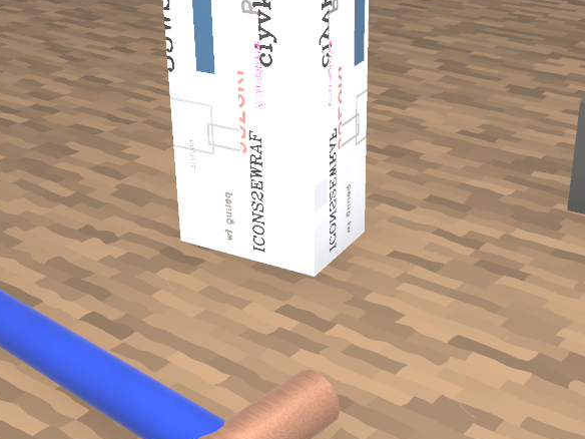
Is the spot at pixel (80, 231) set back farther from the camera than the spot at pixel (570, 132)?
nope
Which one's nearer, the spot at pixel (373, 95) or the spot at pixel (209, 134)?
spot at pixel (209, 134)
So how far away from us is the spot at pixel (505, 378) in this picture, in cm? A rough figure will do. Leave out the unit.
48
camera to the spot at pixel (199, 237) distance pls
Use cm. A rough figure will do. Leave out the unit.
60
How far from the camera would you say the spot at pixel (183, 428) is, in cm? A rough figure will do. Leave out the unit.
41
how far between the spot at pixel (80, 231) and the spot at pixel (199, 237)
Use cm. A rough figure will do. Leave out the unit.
8
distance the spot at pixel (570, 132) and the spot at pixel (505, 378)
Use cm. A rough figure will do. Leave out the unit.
34
